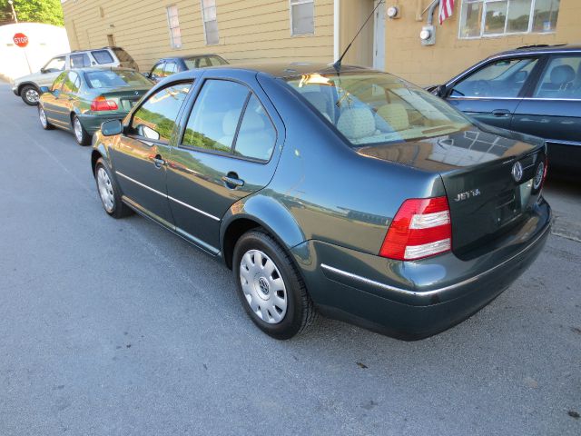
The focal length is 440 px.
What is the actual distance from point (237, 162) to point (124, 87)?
6.67 metres

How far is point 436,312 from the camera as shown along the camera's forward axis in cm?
203

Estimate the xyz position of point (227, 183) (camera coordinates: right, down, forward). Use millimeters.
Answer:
(-399, -221, 2785)

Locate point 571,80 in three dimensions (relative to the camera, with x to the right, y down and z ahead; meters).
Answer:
(2.94, -1.44, 4.61)

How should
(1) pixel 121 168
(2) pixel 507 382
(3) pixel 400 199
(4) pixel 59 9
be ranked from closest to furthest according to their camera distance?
(3) pixel 400 199 < (2) pixel 507 382 < (1) pixel 121 168 < (4) pixel 59 9

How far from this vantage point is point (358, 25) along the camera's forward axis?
9.96m

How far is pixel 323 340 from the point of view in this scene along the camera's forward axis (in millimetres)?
2775

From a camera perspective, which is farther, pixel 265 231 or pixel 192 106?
pixel 192 106

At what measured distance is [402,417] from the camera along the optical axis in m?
2.17

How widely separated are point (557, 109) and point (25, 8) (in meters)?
56.2

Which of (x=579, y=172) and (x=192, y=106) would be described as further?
(x=579, y=172)

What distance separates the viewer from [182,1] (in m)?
15.0

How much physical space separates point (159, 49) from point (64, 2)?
1389 cm

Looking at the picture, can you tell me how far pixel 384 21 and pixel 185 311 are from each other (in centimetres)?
854

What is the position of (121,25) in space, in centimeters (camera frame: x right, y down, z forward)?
(-772, -876, 2011)

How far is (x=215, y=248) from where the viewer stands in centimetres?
315

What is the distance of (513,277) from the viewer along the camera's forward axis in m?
2.37

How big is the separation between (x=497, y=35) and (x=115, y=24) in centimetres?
1857

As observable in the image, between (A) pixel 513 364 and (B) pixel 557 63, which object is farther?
(B) pixel 557 63

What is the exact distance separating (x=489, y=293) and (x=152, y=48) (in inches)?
740

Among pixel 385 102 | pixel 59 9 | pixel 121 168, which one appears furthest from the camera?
pixel 59 9

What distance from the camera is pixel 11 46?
129 feet

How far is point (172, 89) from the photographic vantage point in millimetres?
3605
